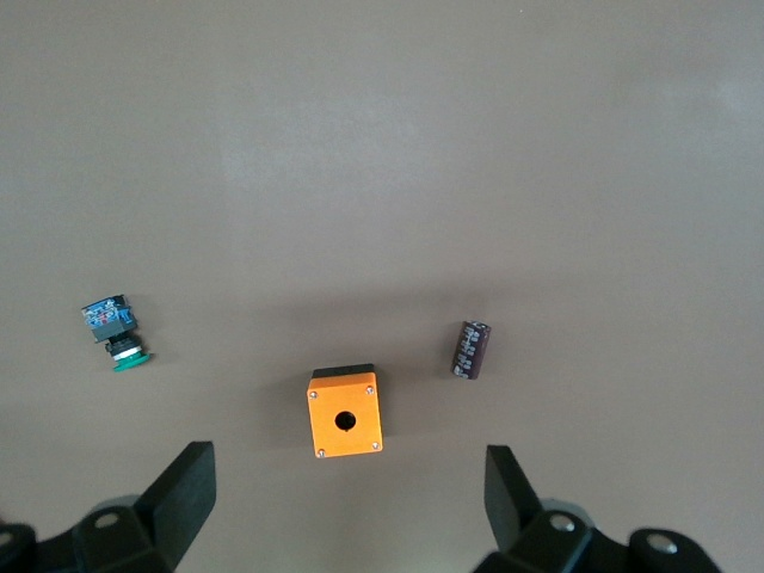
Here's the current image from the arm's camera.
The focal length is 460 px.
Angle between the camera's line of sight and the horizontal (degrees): 79 degrees
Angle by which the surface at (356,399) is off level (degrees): 2 degrees
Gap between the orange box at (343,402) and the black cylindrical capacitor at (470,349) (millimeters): 90 millimetres
